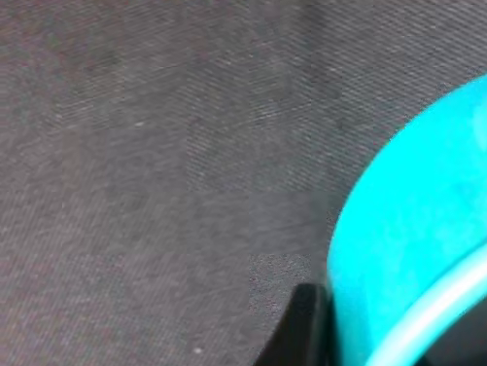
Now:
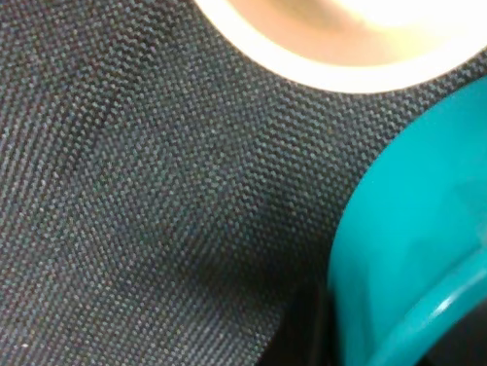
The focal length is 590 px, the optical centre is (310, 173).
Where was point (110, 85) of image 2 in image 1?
out of view
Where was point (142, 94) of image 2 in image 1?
out of view
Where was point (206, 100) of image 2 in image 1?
out of view
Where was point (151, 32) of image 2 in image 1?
out of view
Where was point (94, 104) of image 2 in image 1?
out of view
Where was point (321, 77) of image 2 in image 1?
out of view
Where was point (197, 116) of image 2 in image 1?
out of view
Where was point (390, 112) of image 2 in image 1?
out of view
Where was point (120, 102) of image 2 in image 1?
out of view
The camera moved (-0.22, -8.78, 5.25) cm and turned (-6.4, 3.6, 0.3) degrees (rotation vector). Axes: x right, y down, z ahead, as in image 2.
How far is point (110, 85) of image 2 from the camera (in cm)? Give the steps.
In image 1: out of view, so can't triangulate
Depth ≈ 13.0 cm
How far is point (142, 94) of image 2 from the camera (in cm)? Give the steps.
In image 1: out of view, so can't triangulate
Depth ≈ 13.1 cm
